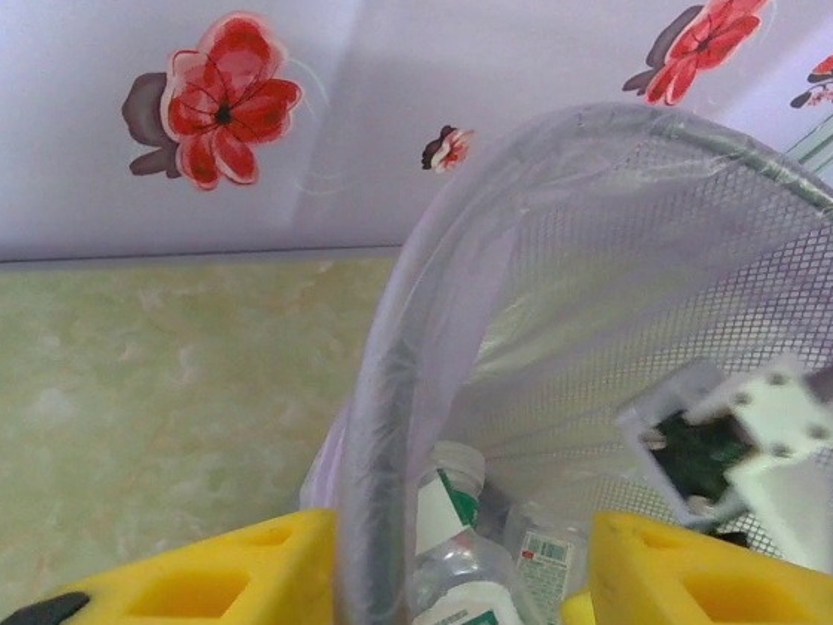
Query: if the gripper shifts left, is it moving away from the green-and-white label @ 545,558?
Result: Yes.
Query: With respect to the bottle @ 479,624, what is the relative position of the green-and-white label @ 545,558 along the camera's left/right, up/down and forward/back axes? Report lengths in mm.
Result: 35 right, 30 up, 10 forward
